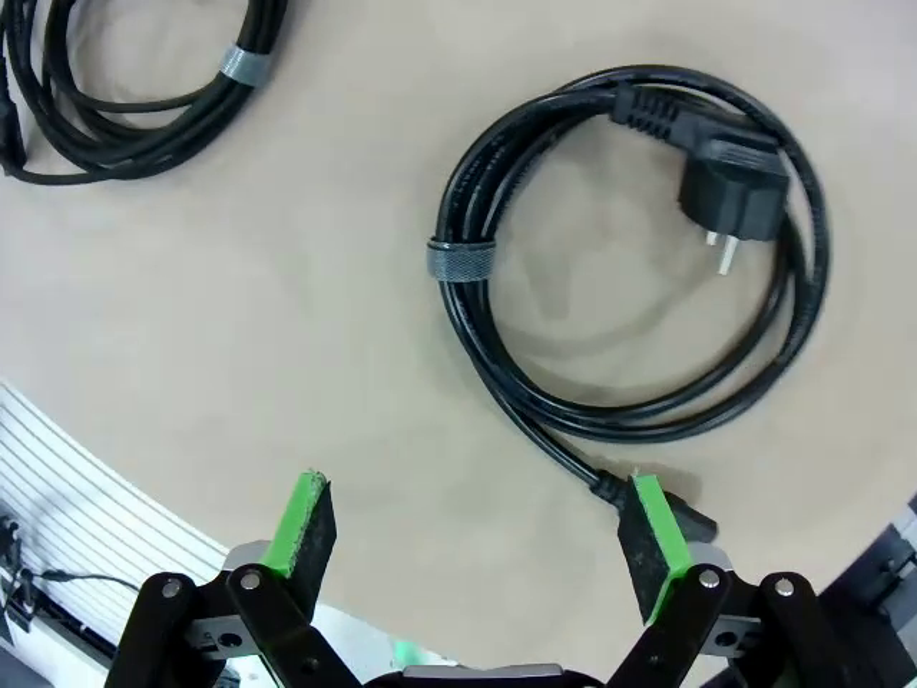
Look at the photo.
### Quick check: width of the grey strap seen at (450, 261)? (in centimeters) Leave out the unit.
1.2

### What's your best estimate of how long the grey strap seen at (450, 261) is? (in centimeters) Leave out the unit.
2.1

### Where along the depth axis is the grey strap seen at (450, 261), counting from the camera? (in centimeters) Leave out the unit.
16.2

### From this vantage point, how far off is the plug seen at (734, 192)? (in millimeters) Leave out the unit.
137

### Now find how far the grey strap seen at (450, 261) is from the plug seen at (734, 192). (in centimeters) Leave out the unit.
9.2

